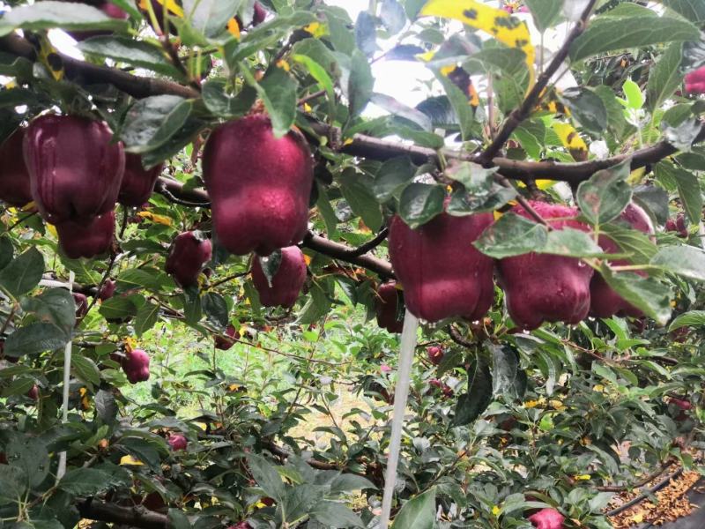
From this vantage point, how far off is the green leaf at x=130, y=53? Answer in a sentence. The camera sees the green leaf at x=130, y=53 at a depth of 22.2 inches.
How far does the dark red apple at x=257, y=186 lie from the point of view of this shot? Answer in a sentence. The z-distance from the camera to the dark red apple at x=257, y=186 is 24.1 inches.
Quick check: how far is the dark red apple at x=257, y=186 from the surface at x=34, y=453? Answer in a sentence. The distance of the dark red apple at x=257, y=186 from the surface at x=34, y=453 is about 18.2 inches.
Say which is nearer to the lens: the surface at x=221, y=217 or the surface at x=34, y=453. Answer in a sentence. Of the surface at x=34, y=453 and the surface at x=221, y=217, the one nearer the lens is the surface at x=221, y=217.
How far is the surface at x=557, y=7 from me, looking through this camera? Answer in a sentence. Measured from the camera, the surface at x=557, y=7 is 23.8 inches away.
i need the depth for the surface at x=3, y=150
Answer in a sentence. Relative to the camera, the surface at x=3, y=150 sits at a depth of 27.4 inches.
